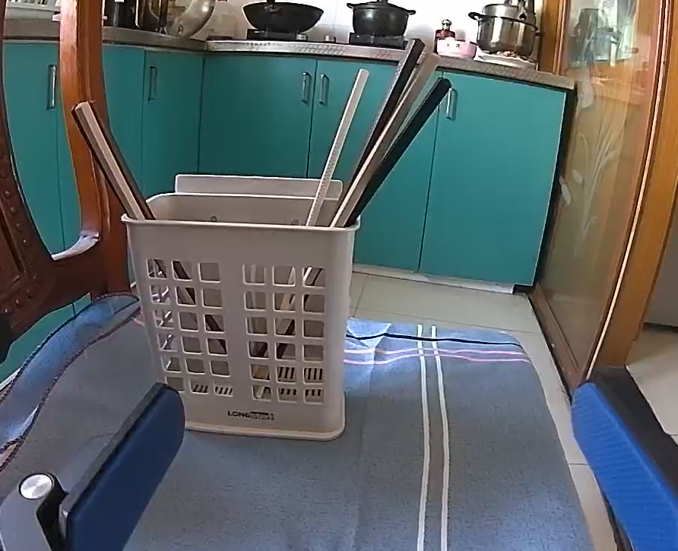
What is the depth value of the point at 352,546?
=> 0.2 meters.
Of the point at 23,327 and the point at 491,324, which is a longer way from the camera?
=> The point at 491,324.
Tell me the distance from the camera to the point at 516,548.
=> 0.2 meters.
